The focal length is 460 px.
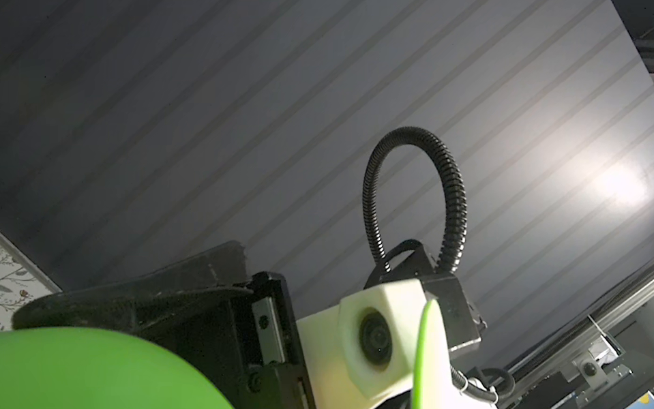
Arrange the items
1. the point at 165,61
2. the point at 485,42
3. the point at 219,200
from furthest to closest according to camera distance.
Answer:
the point at 219,200 → the point at 165,61 → the point at 485,42

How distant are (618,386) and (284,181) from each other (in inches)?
25.55

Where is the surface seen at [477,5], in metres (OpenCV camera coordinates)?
(0.233, -0.287, 0.662)

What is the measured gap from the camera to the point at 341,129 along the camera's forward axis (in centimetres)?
73.5

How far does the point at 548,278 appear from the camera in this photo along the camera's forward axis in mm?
780

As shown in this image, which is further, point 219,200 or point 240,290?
point 219,200

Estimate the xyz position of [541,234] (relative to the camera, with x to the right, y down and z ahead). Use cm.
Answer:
(38.3, 5.0, 75.7)

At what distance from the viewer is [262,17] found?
2.291 feet

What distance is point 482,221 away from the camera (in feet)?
2.489

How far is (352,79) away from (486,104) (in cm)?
21.9

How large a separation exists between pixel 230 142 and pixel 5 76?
0.322 m

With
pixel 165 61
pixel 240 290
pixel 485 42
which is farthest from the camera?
pixel 165 61

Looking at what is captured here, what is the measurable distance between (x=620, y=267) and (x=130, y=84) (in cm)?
87.0

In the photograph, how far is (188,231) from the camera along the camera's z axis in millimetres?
803

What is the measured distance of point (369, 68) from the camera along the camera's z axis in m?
0.705

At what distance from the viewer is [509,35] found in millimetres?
670

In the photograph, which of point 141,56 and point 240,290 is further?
point 141,56

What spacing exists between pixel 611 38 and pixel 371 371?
71.8 centimetres

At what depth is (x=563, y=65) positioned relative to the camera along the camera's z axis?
2.211 feet

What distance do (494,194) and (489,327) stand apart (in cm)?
24.1

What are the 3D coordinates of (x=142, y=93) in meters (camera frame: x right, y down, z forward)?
(-0.265, -0.157, 0.744)

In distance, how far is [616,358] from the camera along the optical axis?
0.808 meters
